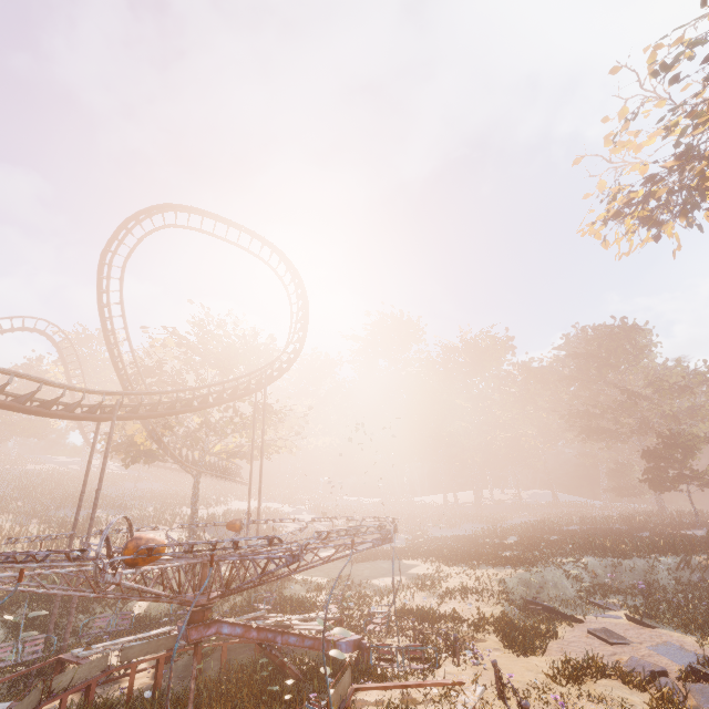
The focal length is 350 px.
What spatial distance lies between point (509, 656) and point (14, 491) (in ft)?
160

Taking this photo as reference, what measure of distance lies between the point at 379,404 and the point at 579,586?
49895 mm

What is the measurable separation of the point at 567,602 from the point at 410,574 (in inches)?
333

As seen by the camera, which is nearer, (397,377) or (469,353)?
(397,377)

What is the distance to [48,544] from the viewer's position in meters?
26.5

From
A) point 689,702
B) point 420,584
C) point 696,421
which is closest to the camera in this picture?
point 689,702

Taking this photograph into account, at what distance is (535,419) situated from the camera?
6500 cm

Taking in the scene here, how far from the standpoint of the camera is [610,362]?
164ft

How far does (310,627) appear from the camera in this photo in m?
11.8

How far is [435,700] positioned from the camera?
8.48 meters

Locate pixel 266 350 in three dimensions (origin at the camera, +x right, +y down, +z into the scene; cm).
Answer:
(-832, -37, 3350)

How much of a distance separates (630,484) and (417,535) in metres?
36.4

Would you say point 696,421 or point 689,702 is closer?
point 689,702

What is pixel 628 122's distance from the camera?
19.0m

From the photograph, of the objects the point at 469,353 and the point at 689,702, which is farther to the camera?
the point at 469,353

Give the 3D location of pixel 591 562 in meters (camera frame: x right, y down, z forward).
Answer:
(13.93, 12.23, 20.88)

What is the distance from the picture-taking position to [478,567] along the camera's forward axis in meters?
19.8

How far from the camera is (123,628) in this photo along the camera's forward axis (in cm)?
1061

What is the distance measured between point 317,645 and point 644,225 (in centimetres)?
2980

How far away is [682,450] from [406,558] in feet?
100

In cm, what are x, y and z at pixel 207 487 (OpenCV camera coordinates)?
(-2842, 2584, 6862)

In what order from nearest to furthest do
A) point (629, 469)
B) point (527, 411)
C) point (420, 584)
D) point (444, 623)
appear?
1. point (444, 623)
2. point (420, 584)
3. point (629, 469)
4. point (527, 411)

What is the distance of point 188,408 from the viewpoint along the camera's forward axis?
63.7ft
